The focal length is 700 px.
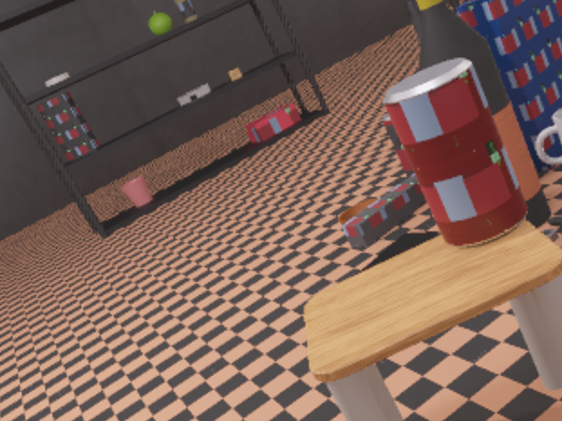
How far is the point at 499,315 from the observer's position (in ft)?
2.30

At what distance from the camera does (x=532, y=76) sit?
0.98 meters

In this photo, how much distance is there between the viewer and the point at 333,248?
1.14 metres

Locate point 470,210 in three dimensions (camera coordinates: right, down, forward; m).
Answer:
(0.131, 0.000, 0.475)

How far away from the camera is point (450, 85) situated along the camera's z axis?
453 mm

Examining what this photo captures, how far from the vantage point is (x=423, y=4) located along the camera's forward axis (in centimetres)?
80.7

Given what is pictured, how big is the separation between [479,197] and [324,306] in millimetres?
141

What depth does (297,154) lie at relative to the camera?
6.629ft

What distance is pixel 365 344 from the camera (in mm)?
437

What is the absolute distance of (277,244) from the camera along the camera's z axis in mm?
1302

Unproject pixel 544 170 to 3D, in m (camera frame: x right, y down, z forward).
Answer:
(0.390, -0.059, 1.009)

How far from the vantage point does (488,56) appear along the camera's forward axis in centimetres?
80.4

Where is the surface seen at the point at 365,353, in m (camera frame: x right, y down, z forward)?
(0.052, 0.088, 0.426)
